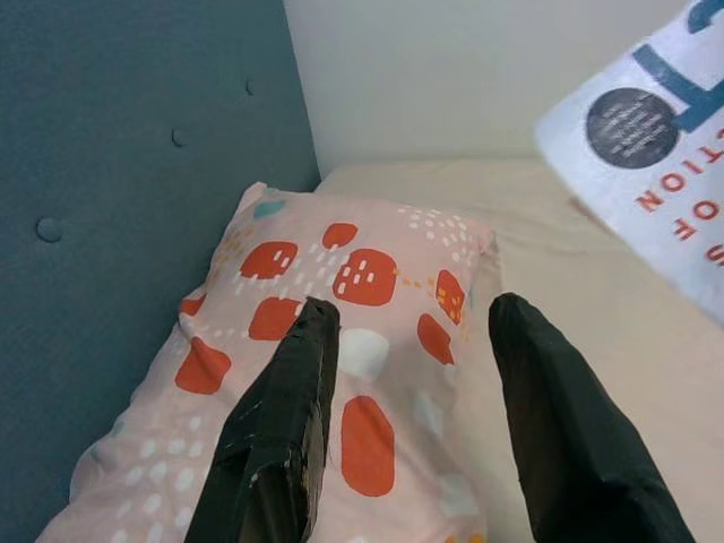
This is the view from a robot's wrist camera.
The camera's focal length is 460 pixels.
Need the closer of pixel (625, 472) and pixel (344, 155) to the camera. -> Pixel (625, 472)
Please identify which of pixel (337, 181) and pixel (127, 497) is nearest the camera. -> Pixel (127, 497)
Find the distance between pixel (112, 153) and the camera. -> Approx. 0.478 metres
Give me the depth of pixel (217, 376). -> Approx. 0.416 metres
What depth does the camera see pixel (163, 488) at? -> Approx. 0.352 metres
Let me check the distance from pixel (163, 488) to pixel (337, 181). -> Approx. 0.714 metres
